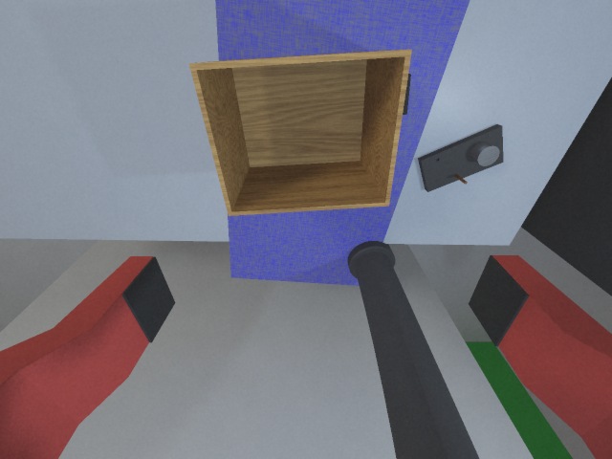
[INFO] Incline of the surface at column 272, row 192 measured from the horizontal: 90 degrees
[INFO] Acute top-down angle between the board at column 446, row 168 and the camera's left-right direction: 25 degrees
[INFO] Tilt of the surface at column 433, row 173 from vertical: 90 degrees
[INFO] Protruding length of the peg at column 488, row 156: 20 mm
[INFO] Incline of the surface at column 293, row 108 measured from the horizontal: 0 degrees
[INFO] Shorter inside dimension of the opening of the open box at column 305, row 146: 134 mm
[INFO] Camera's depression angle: 56 degrees
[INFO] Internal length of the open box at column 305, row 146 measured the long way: 169 mm
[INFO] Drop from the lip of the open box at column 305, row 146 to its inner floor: 136 mm
